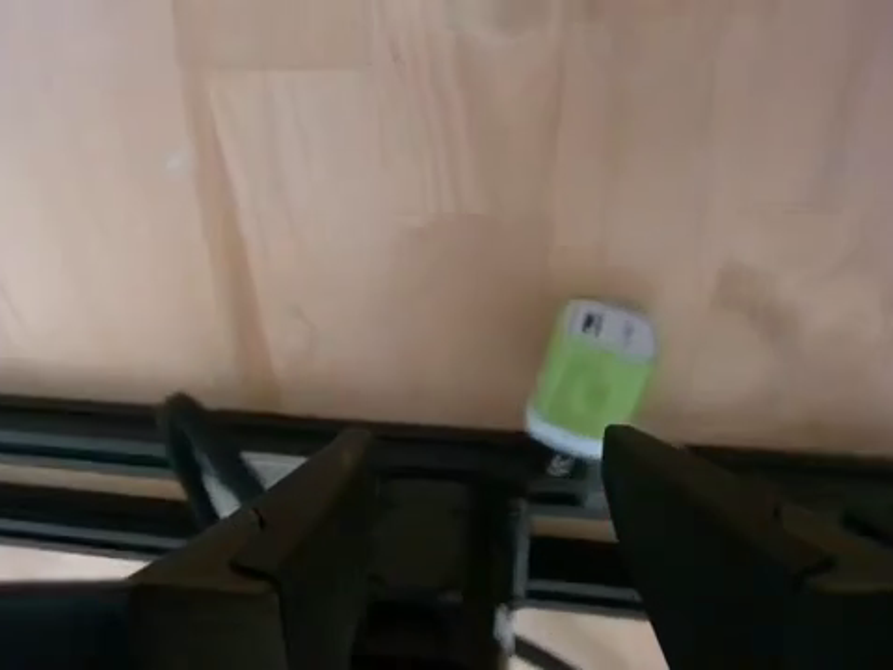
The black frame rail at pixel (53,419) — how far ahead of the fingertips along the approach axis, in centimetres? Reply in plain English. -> For the fingertips to be even with the black frame rail at pixel (53,419), the arm must advance 11.6 cm.
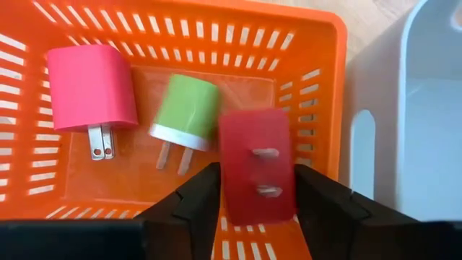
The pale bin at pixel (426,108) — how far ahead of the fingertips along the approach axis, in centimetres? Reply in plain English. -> For the fingertips to be even with the pale bin at pixel (426,108), the arm must advance 6.1 cm.
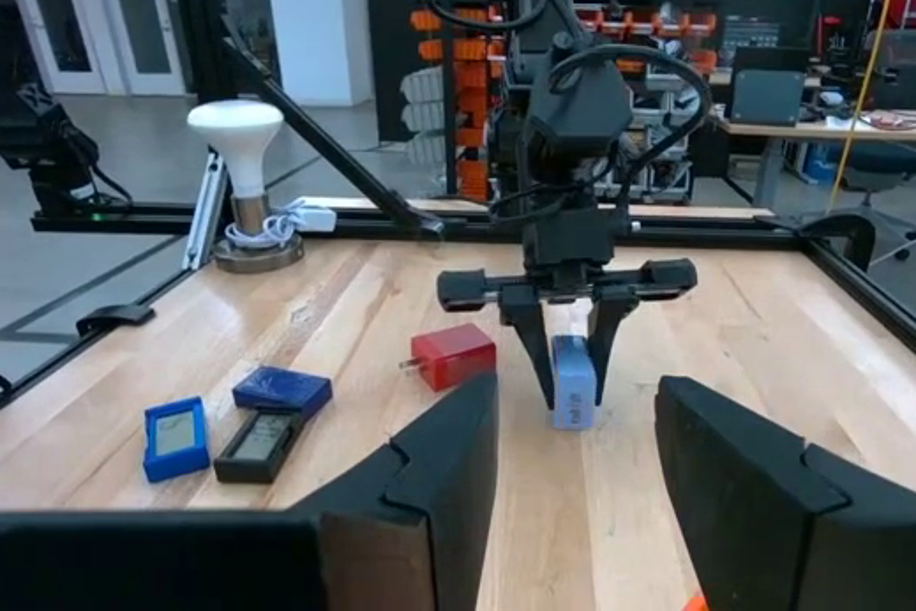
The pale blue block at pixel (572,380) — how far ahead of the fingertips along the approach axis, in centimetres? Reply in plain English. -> For the fingertips to be even with the pale blue block at pixel (572,380), the arm must advance 24.7 cm.
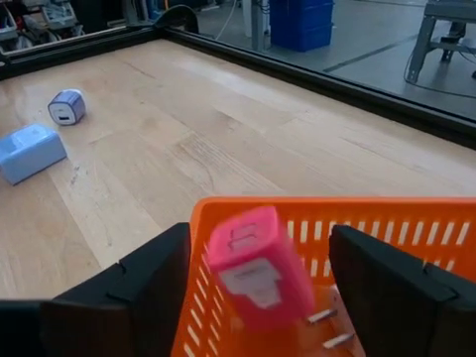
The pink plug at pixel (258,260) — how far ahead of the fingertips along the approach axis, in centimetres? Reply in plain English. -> For the fingertips to be even with the pink plug at pixel (258,260), the arm must advance 0.6 cm.
